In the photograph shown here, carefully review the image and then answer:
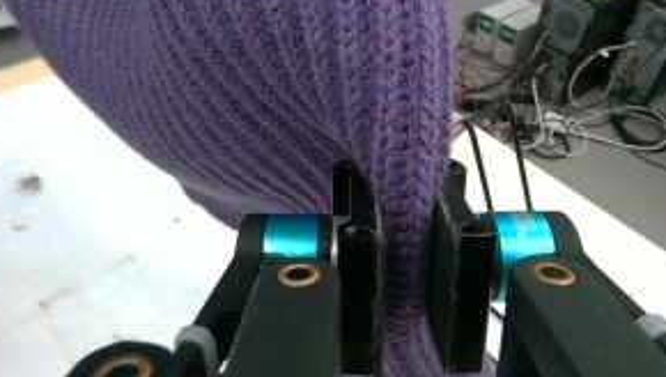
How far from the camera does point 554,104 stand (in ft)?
5.211

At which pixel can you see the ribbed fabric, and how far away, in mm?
(315, 49), 93 mm

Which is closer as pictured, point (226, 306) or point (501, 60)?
point (226, 306)

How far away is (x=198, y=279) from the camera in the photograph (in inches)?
15.90

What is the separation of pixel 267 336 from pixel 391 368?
0.077 m

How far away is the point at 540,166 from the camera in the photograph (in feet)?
4.619

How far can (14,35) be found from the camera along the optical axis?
1903 mm

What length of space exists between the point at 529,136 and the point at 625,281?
1.154m

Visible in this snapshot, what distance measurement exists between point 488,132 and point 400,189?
4.969 feet

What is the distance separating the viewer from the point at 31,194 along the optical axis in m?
0.470

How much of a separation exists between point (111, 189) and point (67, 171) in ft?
0.184

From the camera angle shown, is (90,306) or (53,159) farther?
(53,159)

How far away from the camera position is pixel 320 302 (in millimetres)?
68

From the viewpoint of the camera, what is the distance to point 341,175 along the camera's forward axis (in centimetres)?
10.9

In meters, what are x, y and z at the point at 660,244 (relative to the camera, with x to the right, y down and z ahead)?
(0.804, 0.138, 1.205)

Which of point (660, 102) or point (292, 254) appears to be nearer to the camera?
point (292, 254)

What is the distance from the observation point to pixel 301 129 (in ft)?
0.414

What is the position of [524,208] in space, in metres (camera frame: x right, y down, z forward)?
(0.180, 0.018, 0.464)
